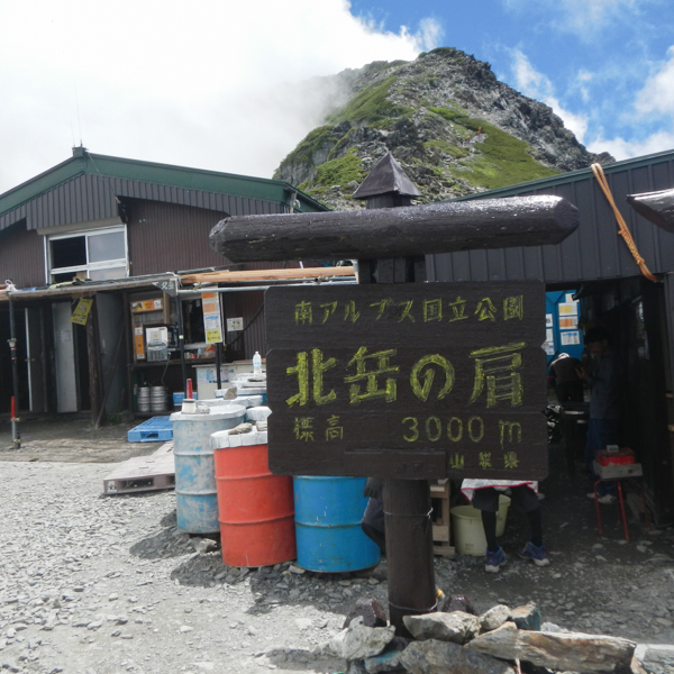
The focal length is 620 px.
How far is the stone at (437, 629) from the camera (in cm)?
294.7
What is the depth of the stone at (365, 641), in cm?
306.4
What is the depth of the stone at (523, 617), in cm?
315.4
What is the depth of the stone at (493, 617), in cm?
313.5
